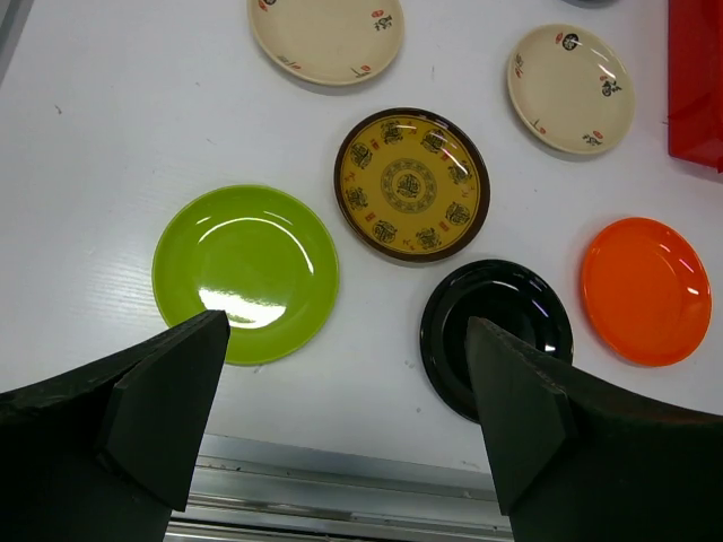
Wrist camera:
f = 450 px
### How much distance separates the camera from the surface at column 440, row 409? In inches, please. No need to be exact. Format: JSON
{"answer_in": 16}

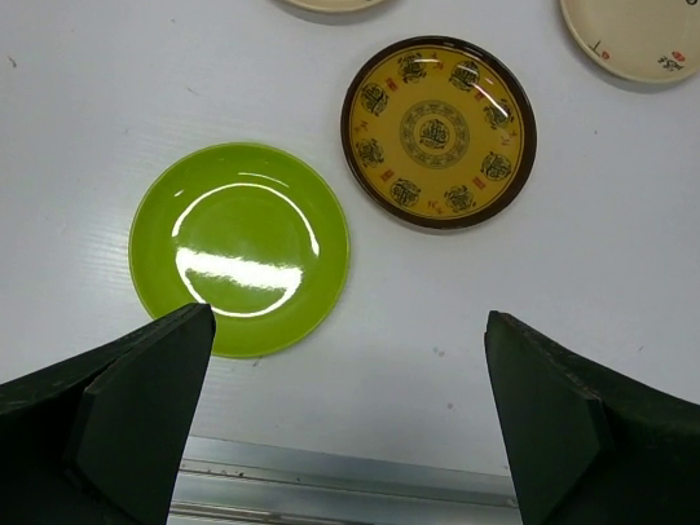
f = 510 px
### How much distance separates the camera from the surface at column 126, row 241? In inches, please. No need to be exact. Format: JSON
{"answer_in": 14}

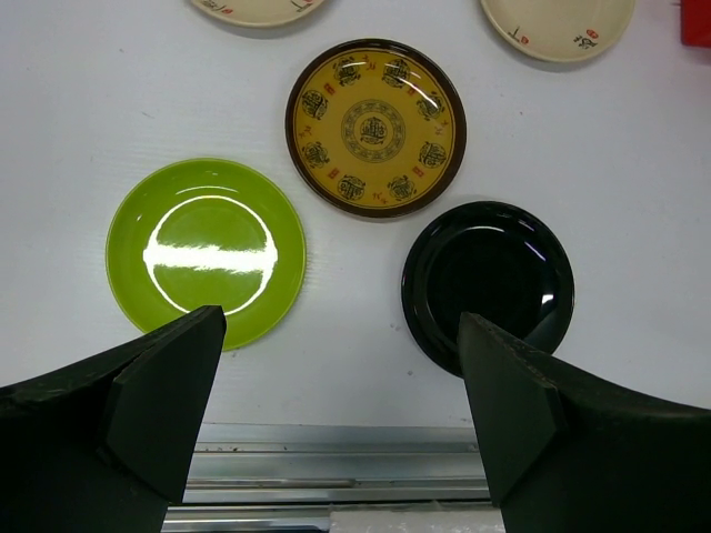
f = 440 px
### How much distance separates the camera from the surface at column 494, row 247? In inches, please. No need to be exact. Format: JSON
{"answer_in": 15}

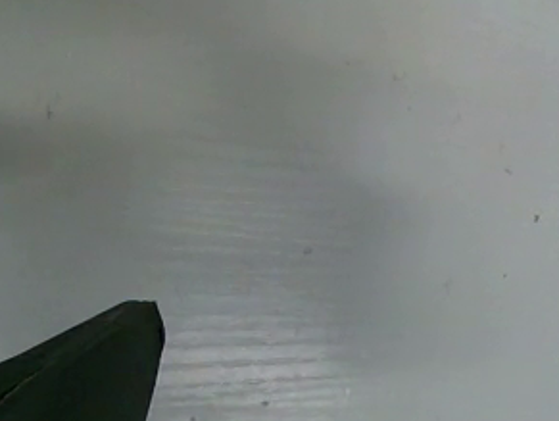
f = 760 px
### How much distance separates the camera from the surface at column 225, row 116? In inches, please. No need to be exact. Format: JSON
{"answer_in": 8}

